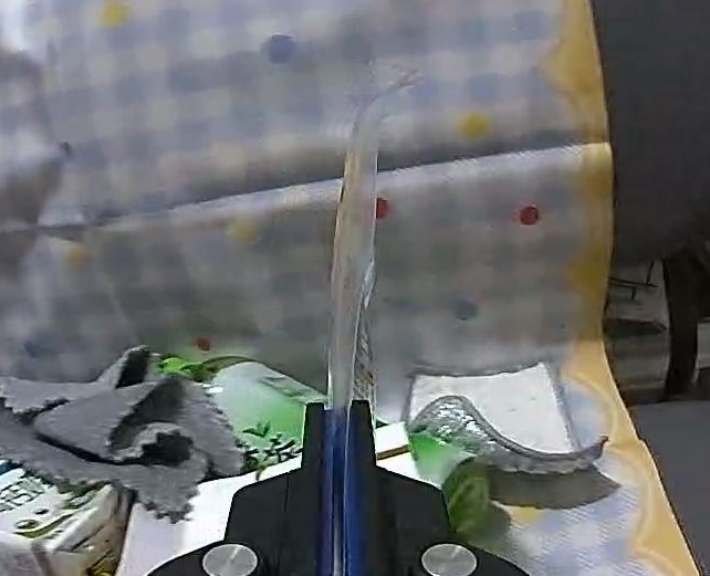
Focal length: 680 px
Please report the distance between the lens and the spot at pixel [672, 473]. 0.33 m.
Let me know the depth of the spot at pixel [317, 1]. 0.33 m.
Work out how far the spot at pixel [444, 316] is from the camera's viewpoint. 0.40 m.
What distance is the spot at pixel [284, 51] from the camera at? 0.34 m.
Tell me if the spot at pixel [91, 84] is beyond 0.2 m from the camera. Yes.
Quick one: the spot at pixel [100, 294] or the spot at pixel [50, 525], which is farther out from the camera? The spot at pixel [100, 294].
